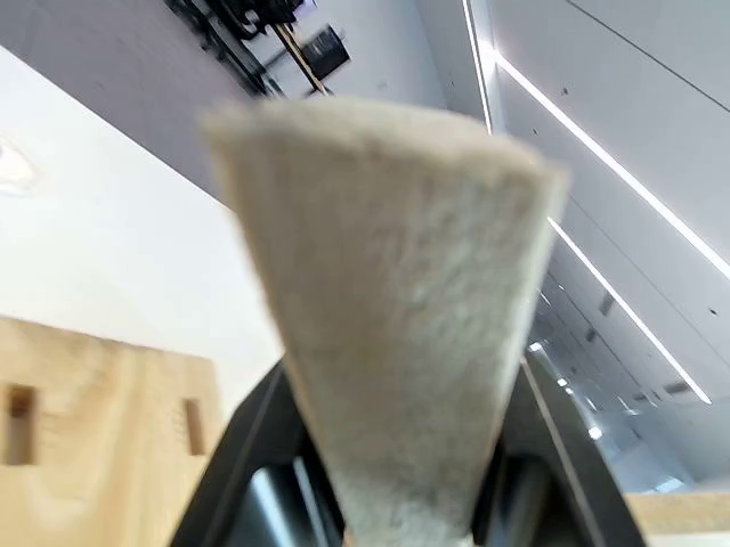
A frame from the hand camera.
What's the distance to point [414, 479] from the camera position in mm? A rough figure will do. approximately 59 millimeters
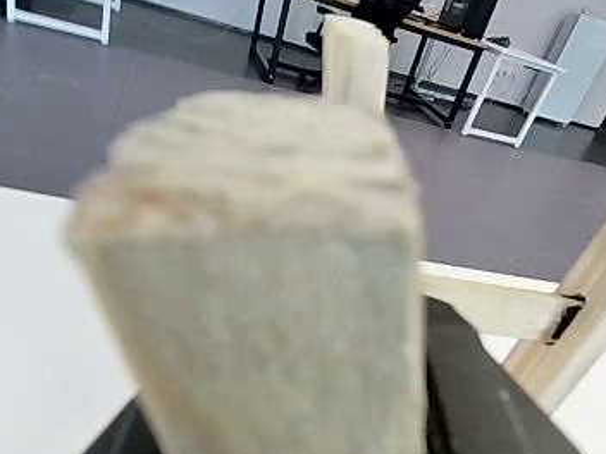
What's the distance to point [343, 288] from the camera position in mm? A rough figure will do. approximately 51 millimeters
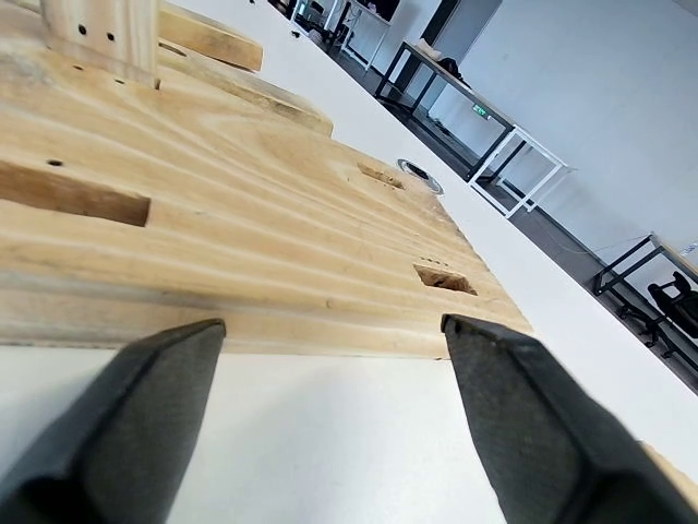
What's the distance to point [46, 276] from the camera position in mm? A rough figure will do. approximately 77 millimeters
